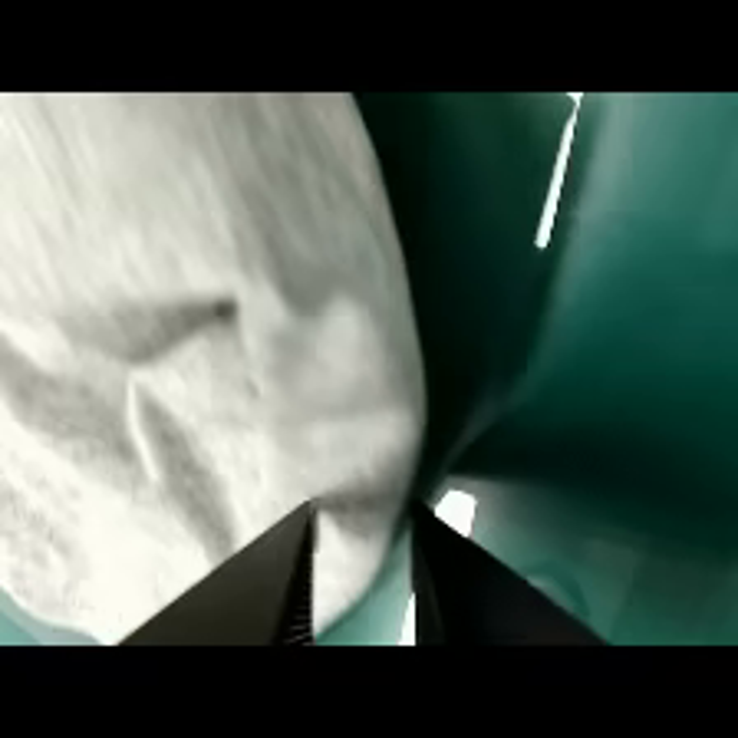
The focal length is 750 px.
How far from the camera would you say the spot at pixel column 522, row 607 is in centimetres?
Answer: 11.3 centimetres
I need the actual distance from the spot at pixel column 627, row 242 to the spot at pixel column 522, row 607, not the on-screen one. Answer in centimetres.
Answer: 5.4 centimetres
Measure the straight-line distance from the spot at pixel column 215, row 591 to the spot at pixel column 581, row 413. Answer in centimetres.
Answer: 6.4 centimetres
